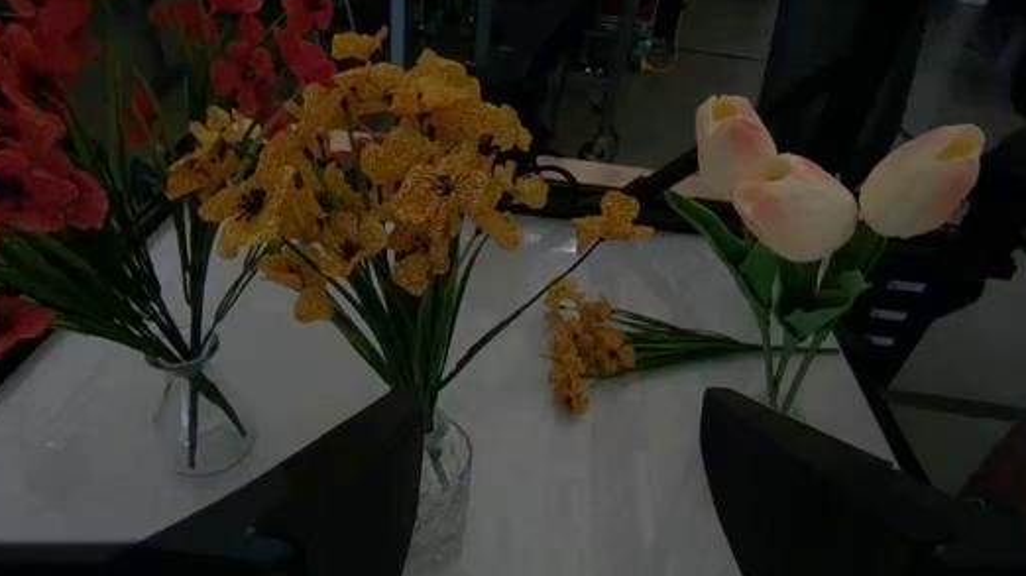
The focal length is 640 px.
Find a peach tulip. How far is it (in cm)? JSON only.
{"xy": [920, 183], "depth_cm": 22.1}
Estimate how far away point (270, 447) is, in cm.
47.4
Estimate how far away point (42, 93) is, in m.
0.257
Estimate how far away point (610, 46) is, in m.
3.319
